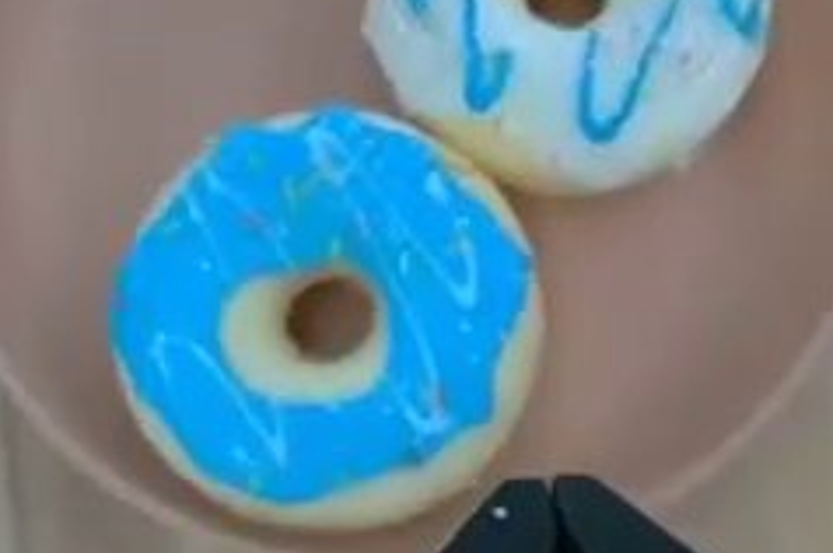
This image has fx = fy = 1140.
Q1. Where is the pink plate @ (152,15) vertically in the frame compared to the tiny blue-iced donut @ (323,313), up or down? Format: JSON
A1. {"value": "up"}

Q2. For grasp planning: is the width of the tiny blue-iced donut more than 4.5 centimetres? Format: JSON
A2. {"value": true}

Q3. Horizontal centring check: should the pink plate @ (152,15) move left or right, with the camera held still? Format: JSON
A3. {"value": "right"}

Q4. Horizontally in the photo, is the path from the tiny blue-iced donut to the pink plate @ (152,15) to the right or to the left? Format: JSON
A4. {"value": "left"}

